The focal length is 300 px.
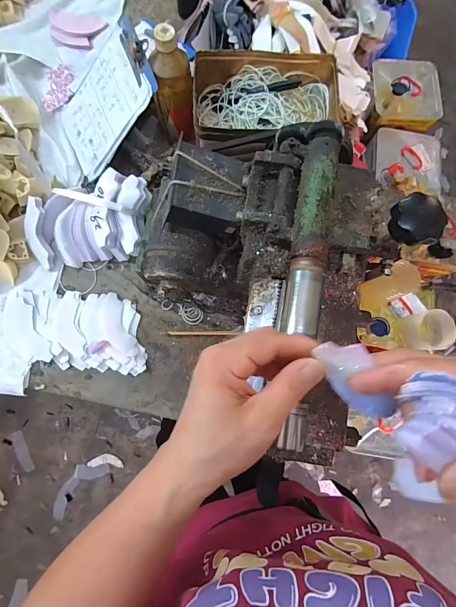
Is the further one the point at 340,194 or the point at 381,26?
the point at 381,26

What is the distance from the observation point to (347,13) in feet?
2.033

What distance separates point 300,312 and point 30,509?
1.403 meters

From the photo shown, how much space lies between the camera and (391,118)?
105.2cm

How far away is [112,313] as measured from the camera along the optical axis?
0.522 m

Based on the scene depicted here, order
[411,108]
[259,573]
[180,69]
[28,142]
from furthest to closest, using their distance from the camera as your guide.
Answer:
[411,108]
[28,142]
[180,69]
[259,573]

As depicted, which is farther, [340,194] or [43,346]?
[43,346]

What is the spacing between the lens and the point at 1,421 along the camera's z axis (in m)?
1.135

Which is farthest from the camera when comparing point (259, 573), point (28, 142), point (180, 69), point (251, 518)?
point (28, 142)

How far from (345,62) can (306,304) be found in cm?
58.9

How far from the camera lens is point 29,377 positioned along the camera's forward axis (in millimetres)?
503

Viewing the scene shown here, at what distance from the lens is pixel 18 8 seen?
24.36 inches

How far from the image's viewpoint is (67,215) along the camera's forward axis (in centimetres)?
51.2

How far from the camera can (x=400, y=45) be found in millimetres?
1323

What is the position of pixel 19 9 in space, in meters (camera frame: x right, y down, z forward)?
(-0.432, -0.609, 0.620)

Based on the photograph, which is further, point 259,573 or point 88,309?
point 88,309

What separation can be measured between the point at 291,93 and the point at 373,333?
637 millimetres

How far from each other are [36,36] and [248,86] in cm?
49.6

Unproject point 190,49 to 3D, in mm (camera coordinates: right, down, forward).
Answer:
(-75, -507, 597)

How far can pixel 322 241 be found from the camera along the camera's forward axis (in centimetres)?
29.3

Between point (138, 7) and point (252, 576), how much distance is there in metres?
0.934

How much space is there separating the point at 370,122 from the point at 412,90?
167 mm

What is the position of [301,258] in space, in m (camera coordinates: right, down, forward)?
(0.072, -0.045, 0.295)
